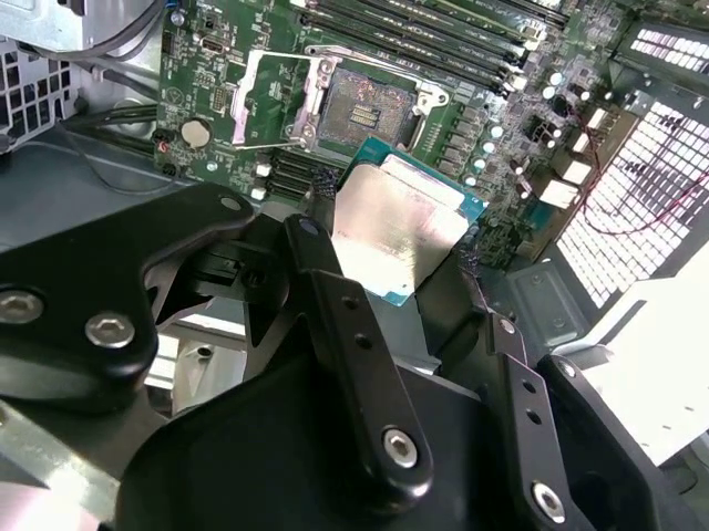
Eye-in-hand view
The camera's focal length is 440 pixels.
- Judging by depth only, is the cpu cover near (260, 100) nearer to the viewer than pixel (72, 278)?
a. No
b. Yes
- a. No
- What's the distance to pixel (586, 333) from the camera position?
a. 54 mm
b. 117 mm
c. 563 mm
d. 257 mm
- d. 257 mm
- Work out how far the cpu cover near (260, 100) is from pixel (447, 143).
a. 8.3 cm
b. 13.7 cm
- b. 13.7 cm
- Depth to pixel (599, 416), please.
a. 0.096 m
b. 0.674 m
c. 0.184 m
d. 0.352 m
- a. 0.096 m
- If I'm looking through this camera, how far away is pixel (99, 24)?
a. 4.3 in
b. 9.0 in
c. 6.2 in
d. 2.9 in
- b. 9.0 in
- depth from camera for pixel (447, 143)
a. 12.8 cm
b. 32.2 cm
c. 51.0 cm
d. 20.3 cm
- b. 32.2 cm
